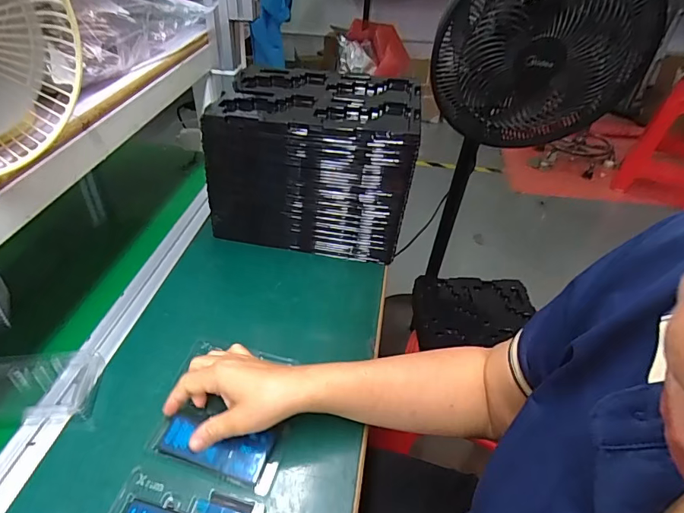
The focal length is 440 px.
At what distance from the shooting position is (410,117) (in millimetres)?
596

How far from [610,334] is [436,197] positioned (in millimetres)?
2155

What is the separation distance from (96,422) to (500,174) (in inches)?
83.18

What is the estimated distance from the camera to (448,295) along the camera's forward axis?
891 millimetres

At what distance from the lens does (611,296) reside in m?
0.276

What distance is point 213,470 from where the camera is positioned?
386 millimetres

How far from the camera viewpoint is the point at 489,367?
0.431 metres

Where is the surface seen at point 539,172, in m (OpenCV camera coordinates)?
(0.926, -0.396, 2.188)

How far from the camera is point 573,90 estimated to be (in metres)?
0.774

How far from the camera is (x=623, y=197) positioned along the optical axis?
81.67 inches

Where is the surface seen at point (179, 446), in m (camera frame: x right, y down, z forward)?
(-0.155, 0.181, 0.397)

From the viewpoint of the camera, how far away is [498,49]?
0.737m

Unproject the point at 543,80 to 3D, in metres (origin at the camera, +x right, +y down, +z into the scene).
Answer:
(0.327, -0.287, 0.763)

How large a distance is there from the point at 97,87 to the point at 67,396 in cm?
34.9

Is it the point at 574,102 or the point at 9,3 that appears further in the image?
the point at 574,102

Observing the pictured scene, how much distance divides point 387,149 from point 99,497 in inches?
18.32

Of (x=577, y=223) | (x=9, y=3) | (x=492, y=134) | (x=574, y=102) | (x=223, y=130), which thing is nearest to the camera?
(x=9, y=3)

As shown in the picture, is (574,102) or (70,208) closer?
(574,102)

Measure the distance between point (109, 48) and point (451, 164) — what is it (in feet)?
6.791

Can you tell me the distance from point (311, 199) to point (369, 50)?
2.324 m

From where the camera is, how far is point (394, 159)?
542 millimetres

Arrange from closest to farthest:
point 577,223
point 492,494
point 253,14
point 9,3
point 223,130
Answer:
point 492,494
point 9,3
point 223,130
point 253,14
point 577,223

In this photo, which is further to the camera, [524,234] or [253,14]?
[524,234]
